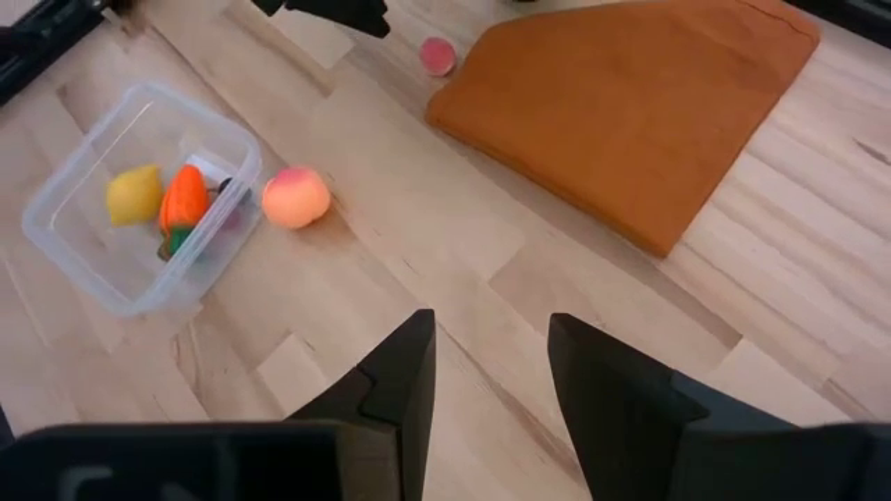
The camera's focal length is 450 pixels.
1. Where should a robot be, left or right of the peach-pink ball at x=297, y=198, to pull it away from the side edge of the picture it's nearest?
right
2. Turn the photo upside down with a half-turn. Is the yellow lemon at x=135, y=195 then to the right or left of the peach-pink ball at x=297, y=198?
right
3. On which side of the orange carrot at x=183, y=199, right or left as the camera sees it, should a brace go so it doesn't tip when the gripper pushes it sideways?
left
